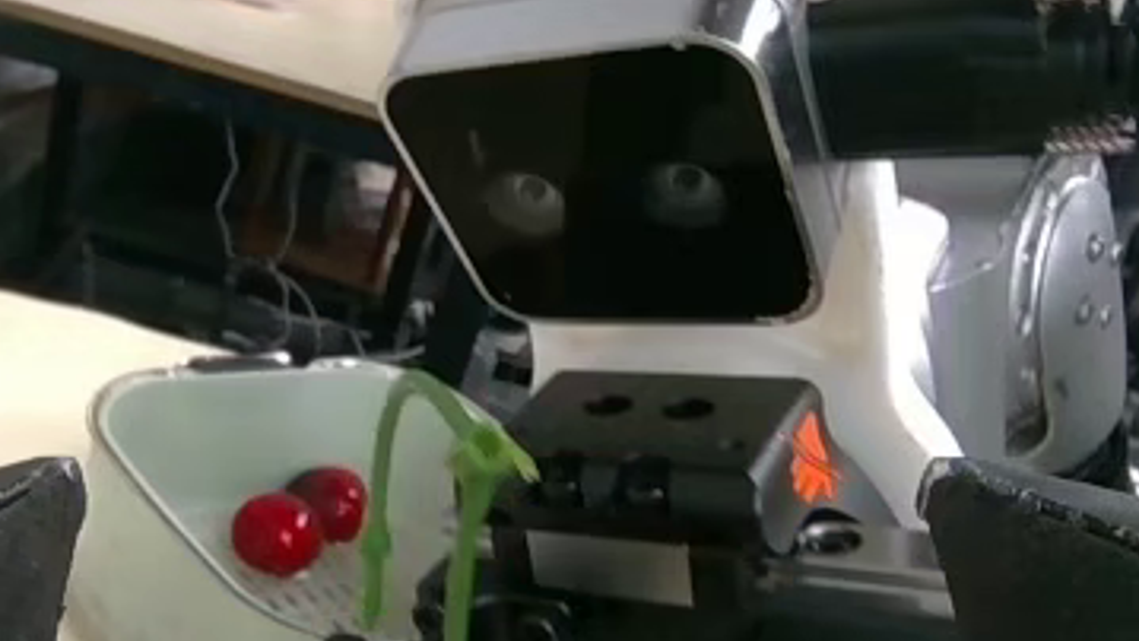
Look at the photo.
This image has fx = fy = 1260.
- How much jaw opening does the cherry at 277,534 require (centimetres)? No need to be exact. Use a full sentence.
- The true width of the cherry at 277,534 is 3 cm.
